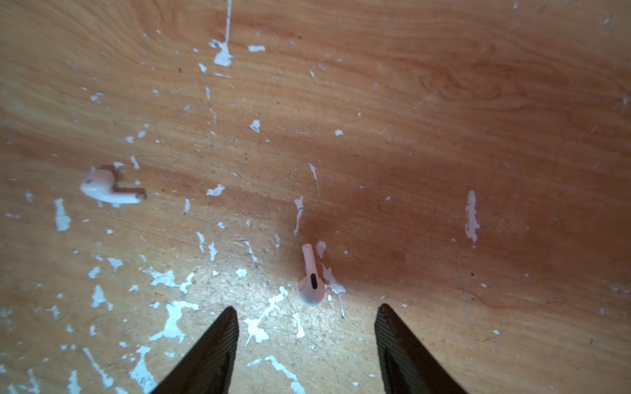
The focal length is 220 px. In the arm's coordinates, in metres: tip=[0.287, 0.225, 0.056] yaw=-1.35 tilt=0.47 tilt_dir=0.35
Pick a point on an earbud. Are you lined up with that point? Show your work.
Earbud: at (97, 186)
Where the gripper would land: (309, 284)
Offset right in the image ≈ -0.122 m
Offset up in the image ≈ 0.053 m
Image right, in the arm's axes = (cos(yaw), sin(yaw)) = (cos(-1.35), sin(-1.35)) = (0.219, -0.976)
Image up, in the arm's axes = (-sin(yaw), cos(yaw)) = (0.976, 0.219)
Move = offset right · image right + offset up · image up = -0.122 · (0.219, -0.976) + 0.053 · (0.976, 0.219) = (0.025, 0.131) m
Goal = tip + move = (0.287, 0.225) + (0.025, 0.131) = (0.312, 0.356) m
Distance to move = √(0.025² + 0.131²) = 0.133 m
Lined up (within 0.02 m)? 0.133 ≥ 0.02, so no
